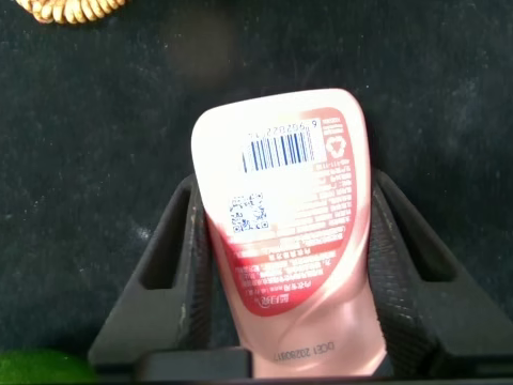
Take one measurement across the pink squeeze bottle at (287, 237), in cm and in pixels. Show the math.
True size ≈ 4.5 cm
Endpoints: (213, 246), (367, 229)
Size in the image = √((367 - 213)² + (246 - 229)²) = 155 px
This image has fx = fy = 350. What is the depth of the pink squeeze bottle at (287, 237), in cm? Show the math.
Depth = focal length × true size / size in the image = 350 × 4.5 / 155 = 10.2 cm
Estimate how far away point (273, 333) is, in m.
0.10
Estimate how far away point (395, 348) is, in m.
0.08
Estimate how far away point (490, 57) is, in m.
0.13
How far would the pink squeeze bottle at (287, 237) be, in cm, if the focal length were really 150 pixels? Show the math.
Depth = focal length × true size / size in the image = 150 × 4.5 / 155 = 4.4 cm
